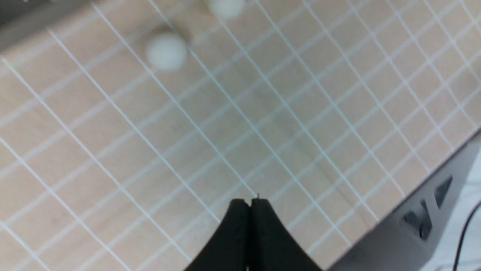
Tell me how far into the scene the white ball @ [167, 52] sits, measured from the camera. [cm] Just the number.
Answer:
35.7
